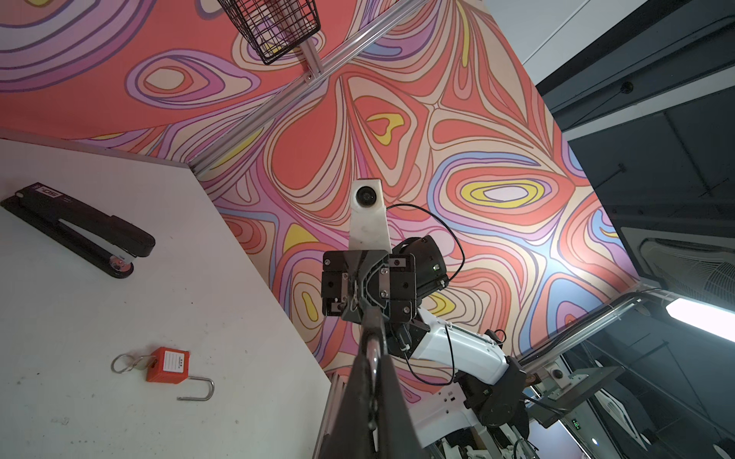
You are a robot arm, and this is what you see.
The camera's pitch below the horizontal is 5°.
